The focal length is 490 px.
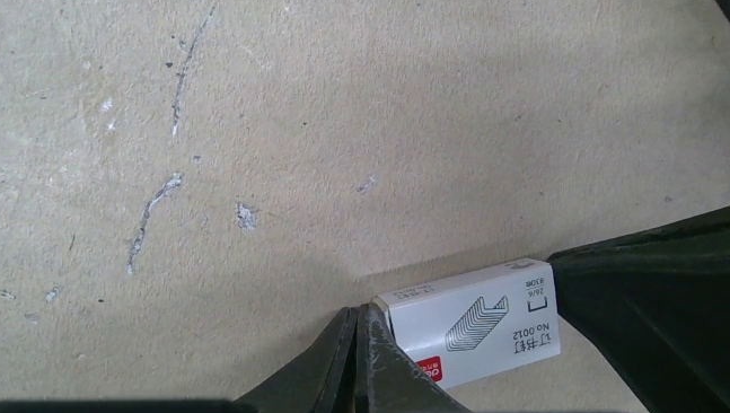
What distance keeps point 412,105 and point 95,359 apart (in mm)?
115

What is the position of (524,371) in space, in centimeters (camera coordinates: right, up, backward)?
(5.7, -5.9, -16.9)

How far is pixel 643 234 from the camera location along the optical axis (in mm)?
131

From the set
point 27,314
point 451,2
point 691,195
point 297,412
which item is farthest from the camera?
point 691,195

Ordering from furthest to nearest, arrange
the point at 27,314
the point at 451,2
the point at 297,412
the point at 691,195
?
the point at 691,195
the point at 451,2
the point at 27,314
the point at 297,412

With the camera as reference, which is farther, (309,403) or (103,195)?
(103,195)

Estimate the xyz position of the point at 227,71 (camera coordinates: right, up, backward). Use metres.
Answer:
(-0.037, 0.036, -0.135)

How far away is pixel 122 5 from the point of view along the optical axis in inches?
5.01

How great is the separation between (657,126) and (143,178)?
172 mm

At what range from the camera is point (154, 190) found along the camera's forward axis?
13.3cm

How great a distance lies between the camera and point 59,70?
12.5cm

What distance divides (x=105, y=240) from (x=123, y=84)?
0.041m

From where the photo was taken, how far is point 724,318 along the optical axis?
0.338ft

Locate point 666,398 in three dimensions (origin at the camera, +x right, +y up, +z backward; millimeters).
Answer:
(80, -51, -121)

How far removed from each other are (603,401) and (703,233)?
0.316 feet

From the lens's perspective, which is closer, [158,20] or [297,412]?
[297,412]

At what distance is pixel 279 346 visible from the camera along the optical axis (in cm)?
14.6

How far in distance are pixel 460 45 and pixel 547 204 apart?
0.199ft

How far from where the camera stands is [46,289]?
12.9 cm

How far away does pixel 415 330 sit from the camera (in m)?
0.139

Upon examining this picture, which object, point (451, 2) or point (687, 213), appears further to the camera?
point (687, 213)

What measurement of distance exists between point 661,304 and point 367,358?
3.01 inches

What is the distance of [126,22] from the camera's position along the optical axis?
0.128m
